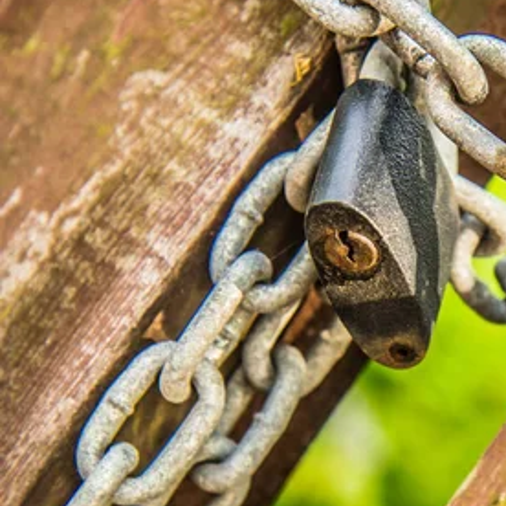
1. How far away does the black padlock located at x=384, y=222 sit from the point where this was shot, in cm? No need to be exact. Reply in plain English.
Seen from the camera, the black padlock located at x=384, y=222 lies at a depth of 39 cm.
